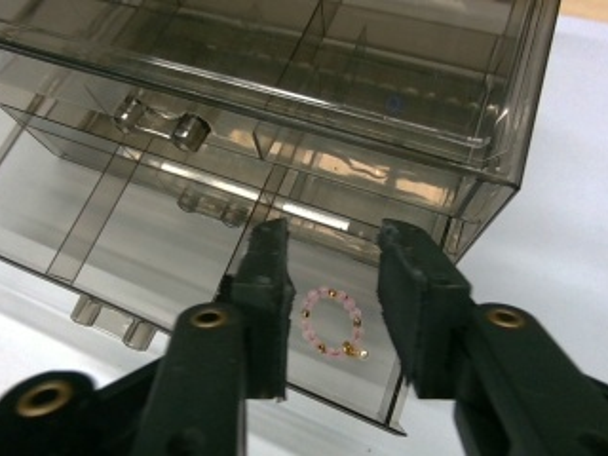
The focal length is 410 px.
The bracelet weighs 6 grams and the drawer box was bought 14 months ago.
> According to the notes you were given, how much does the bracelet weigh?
The bracelet weighs 6 grams.
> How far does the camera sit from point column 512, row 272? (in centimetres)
20.2
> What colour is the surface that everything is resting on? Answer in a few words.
A white surface
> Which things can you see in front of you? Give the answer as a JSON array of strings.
["transparent drawer box", "open drawer", "beaded bracelet", "gripper fingers"]
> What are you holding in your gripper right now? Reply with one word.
Nothing
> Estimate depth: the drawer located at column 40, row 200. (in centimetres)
24.0
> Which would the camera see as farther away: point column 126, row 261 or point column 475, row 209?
point column 126, row 261
